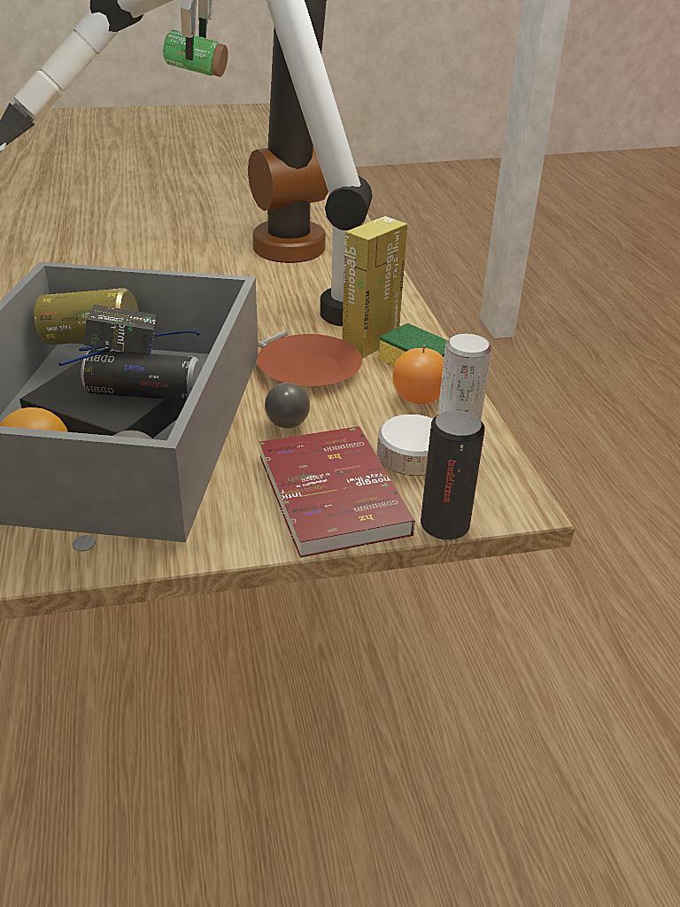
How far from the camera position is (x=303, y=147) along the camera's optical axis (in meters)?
1.363

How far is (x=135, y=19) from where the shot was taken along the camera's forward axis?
1.210 meters

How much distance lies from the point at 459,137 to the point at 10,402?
11.440ft

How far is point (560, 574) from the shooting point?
5.777ft

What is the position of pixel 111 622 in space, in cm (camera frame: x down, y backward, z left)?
(32.8, -162.0, 44.5)

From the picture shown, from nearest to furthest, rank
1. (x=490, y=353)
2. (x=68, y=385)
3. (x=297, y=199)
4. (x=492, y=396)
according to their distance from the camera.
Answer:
(x=490, y=353)
(x=68, y=385)
(x=297, y=199)
(x=492, y=396)

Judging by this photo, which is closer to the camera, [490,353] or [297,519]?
[297,519]

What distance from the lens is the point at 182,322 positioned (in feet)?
3.801

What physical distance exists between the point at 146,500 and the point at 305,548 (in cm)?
16.8

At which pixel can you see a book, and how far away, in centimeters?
(334, 492), 90.6 centimeters

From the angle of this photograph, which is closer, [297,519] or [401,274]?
[297,519]

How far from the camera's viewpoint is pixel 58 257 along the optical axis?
4.765 feet

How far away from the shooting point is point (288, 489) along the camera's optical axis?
35.73 inches

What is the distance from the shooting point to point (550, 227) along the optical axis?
11.204 ft

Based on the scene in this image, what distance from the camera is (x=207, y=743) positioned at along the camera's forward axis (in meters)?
1.406

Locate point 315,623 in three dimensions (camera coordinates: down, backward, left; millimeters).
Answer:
(332, -1632, 48)

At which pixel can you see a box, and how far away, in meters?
(373, 282), 1.132 meters

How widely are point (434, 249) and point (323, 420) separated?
228.9 cm

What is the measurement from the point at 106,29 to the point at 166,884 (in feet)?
4.064
